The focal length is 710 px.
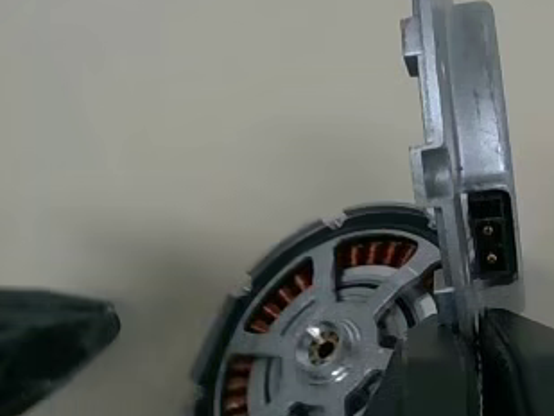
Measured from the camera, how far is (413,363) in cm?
7.8

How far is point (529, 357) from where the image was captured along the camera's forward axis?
0.073 metres

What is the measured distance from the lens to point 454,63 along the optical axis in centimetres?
10.1

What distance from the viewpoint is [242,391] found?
0.162 meters

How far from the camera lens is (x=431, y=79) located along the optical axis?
0.315 ft

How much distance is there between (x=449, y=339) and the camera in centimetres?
8.4

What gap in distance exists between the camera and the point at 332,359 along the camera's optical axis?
150mm

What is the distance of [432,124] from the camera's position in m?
0.094

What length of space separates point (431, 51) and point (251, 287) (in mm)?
88

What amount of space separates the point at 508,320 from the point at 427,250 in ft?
0.232

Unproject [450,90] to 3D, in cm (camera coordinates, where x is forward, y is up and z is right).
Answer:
(9.9, 1.7, 2.5)

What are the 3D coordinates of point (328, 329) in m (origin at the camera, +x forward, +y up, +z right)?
(0.156, -0.027, 0.012)

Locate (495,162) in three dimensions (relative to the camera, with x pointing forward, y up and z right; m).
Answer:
(0.099, 0.007, 0.032)

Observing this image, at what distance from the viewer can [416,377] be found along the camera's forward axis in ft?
0.245
